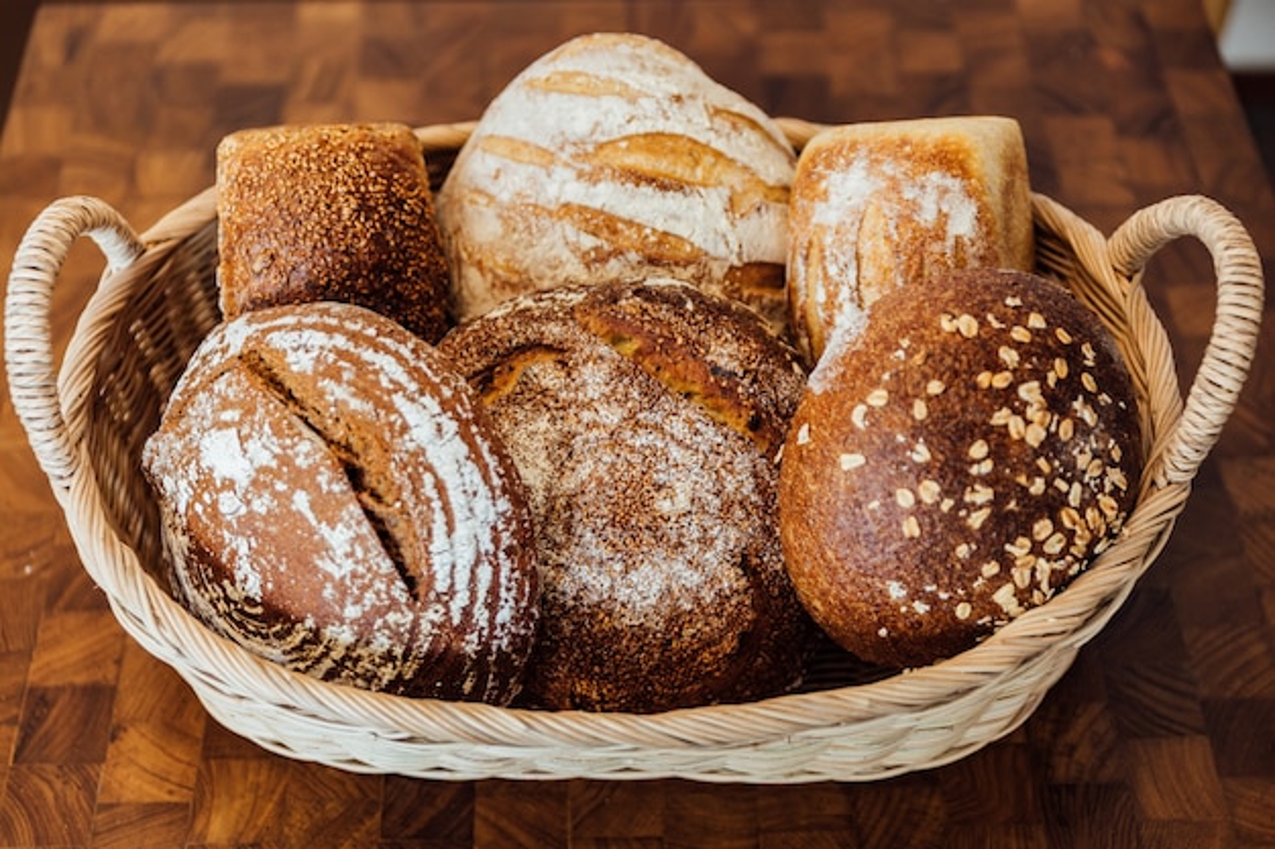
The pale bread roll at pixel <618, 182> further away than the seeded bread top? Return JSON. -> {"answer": true}
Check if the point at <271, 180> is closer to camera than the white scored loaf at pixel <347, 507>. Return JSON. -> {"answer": false}
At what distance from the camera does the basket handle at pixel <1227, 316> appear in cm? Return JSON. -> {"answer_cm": 101.4}
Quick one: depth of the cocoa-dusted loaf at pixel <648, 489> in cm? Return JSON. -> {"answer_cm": 110.9}
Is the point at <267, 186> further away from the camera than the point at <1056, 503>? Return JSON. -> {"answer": true}
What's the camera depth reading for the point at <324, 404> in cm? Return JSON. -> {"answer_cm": 105.4}
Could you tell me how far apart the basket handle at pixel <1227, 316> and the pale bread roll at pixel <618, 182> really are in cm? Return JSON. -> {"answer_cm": 37.4}
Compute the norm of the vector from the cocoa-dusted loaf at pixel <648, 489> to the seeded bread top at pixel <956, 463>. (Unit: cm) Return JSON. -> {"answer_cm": 17.2}
